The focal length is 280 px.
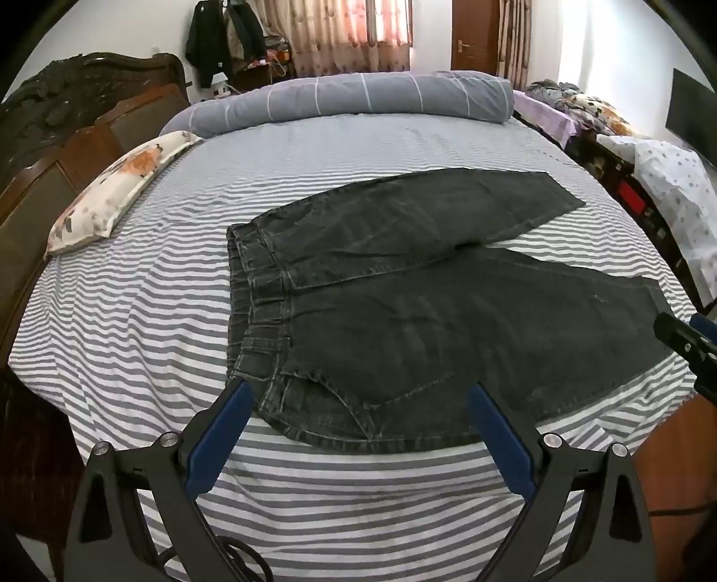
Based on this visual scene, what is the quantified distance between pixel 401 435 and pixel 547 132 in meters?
2.35

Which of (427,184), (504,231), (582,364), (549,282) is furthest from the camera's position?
(427,184)

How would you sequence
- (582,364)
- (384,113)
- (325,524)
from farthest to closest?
1. (384,113)
2. (582,364)
3. (325,524)

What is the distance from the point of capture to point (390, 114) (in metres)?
0.80

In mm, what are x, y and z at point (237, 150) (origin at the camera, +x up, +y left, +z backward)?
(443, 360, -649)

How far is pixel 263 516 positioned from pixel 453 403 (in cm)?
21.4

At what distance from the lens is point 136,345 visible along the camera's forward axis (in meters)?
0.26

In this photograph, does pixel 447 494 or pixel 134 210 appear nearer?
pixel 447 494

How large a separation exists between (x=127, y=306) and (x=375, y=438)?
391 millimetres

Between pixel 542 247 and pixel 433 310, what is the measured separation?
0.771ft

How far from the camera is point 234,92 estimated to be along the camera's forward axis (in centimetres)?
143.9

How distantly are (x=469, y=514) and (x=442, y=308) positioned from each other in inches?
8.90

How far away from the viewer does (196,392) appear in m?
0.24

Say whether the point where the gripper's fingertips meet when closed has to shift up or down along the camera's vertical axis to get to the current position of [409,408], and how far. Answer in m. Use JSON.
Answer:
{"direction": "down", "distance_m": 0.062}

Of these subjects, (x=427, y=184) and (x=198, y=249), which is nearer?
(x=198, y=249)

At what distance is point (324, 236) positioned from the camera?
1.179 feet

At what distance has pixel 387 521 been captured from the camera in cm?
20.7

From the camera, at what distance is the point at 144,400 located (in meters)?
0.21

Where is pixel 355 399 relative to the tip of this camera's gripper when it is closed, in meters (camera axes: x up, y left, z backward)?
(-0.053, 0.005, -0.111)

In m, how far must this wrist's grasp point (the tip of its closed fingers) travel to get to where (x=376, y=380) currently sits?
0.12

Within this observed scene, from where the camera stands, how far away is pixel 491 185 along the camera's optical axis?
1.509ft

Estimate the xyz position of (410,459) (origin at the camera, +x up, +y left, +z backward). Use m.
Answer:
(-0.142, -0.044, -0.219)

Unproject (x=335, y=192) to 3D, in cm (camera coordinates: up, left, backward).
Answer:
(18.3, 4.4, -42.8)

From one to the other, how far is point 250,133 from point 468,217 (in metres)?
0.80

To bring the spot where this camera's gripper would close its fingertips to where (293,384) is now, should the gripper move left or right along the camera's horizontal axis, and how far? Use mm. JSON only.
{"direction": "left", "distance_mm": 64}

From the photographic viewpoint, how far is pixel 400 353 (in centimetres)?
26.3
